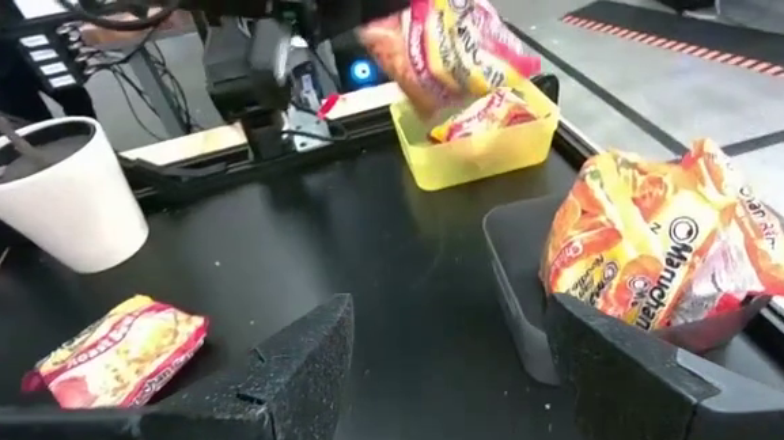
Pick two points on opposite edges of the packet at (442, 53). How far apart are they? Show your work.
Physical span ≈ 9.0 cm
Edge pixels: (393, 79), (502, 23)
Apparent span = √((502 − 393)² + (79 − 23)²) = 123 px
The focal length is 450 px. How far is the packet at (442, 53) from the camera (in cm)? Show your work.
Distance from the camera = focal length × physical span ÷ apparent span = 450 × 9.0 ÷ 123 = 32.9 cm
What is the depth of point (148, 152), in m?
0.679
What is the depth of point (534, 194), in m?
0.512
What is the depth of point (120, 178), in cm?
48.2
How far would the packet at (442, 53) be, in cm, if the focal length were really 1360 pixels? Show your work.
Distance from the camera = focal length × physical span ÷ apparent span = 1360 × 9.0 ÷ 123 = 99.5 cm
